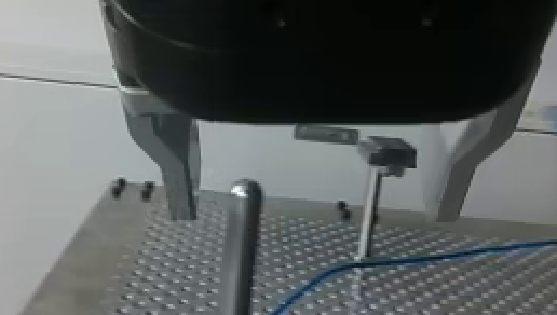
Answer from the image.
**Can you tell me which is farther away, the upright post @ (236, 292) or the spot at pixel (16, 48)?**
the spot at pixel (16, 48)

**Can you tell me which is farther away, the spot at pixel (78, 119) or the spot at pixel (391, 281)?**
the spot at pixel (78, 119)

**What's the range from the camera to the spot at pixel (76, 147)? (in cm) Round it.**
117 centimeters

